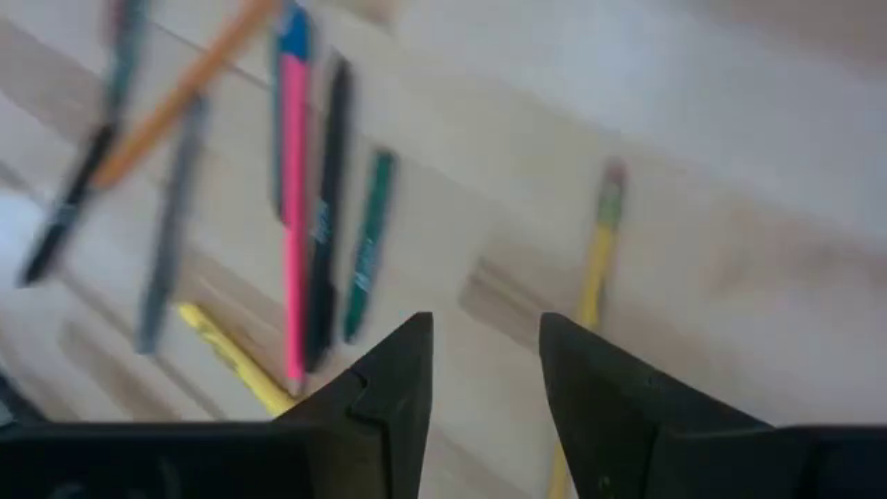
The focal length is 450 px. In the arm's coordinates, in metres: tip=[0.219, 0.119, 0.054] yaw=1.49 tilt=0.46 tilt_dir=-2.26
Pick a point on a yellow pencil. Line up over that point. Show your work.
Yellow pencil: pixel (592, 284)
Going straight down, the gripper lands at: (542, 281)
Error right in the picture ≈ 0.018 m
Error up in the picture ≈ -0.001 m
Picture right, in the arm's axes = (cos(yaw), sin(yaw)) = (cos(1.49), sin(1.49)) = (0.081, 0.997)
Picture up, in the arm's axes = (-sin(yaw), cos(yaw)) = (-0.997, 0.081)
Move = error right × picture right + error up × picture up = 0.018 × (0.081, 0.997) + (-0.001) × (-0.997, 0.081) = (0.002, 0.018) m
Goal = tip + move = (0.219, 0.119) + (0.002, 0.018) = (0.221, 0.137) m
Distance to move = √(0.002² + 0.018²) = 0.018 m
Lined up already (within 0.02 m)? 0.018 < 0.02, so yes
